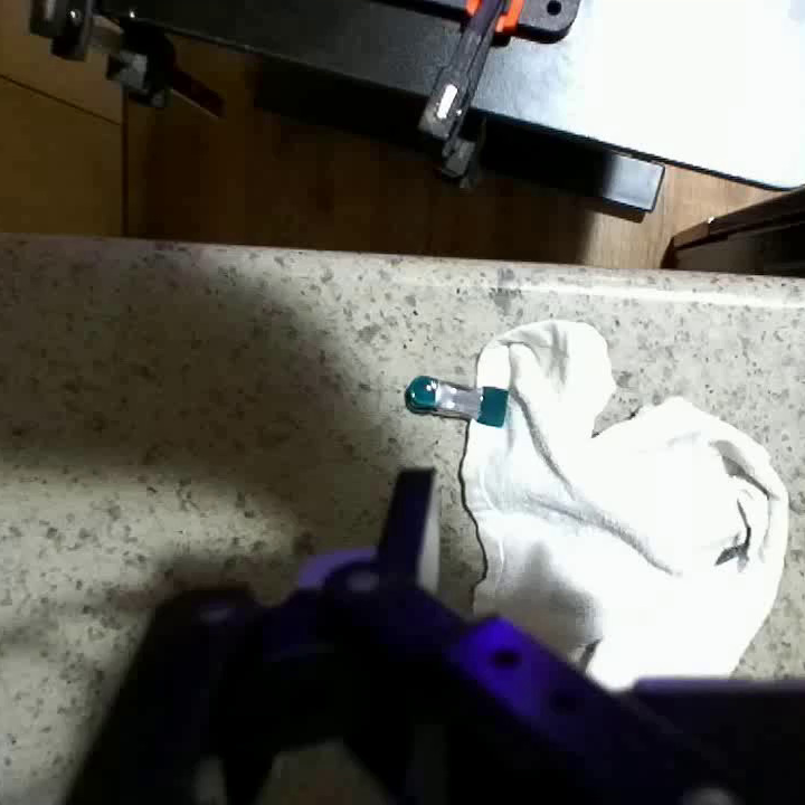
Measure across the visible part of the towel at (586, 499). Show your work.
Physical size ≈ 19.4 cm
Edges: (468, 433), (771, 604)
Size in pixels = √((771 - 468)² + (604 - 433)²) = 348 px
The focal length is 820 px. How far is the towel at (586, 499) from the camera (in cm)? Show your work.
Depth = focal length · physical size / size in pixels = 820 · 19.4 / 348 = 45.7 cm
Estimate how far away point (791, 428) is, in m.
0.463
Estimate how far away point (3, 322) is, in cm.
46.0
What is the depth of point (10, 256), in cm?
45.4
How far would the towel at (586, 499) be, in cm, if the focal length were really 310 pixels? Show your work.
Depth = focal length · physical size / size in pixels = 310 · 19.4 / 348 = 17.3 cm
